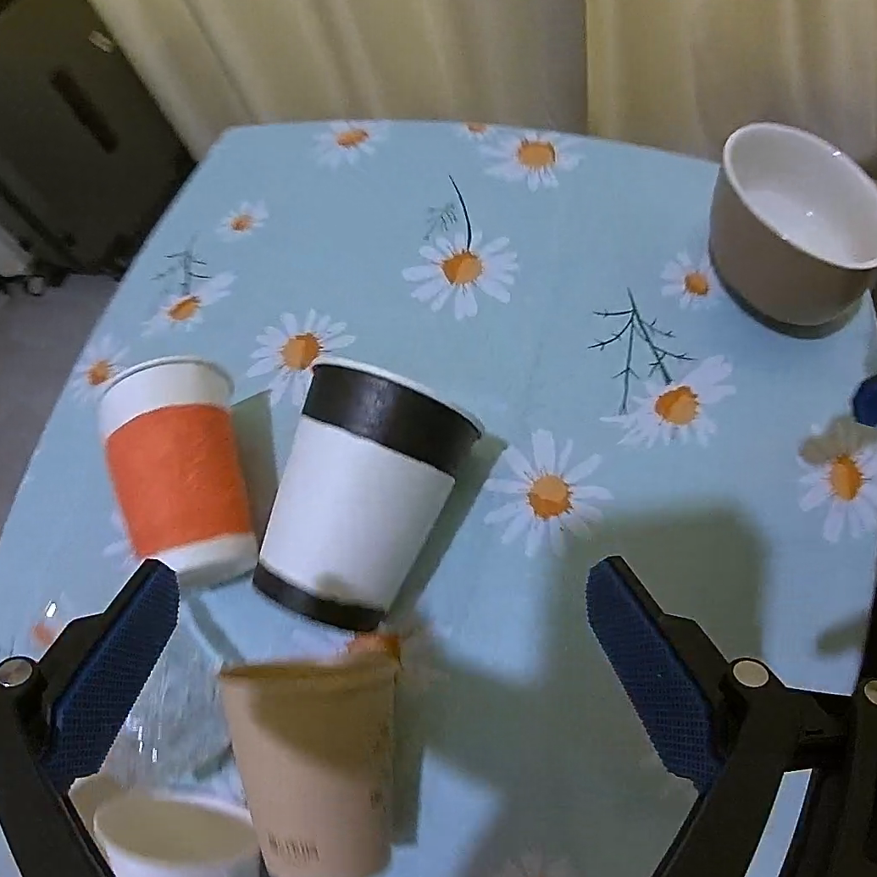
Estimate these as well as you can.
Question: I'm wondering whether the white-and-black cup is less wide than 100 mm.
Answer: yep

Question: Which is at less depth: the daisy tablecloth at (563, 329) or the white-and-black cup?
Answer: the white-and-black cup

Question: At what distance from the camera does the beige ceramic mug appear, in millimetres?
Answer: roughly 208 mm

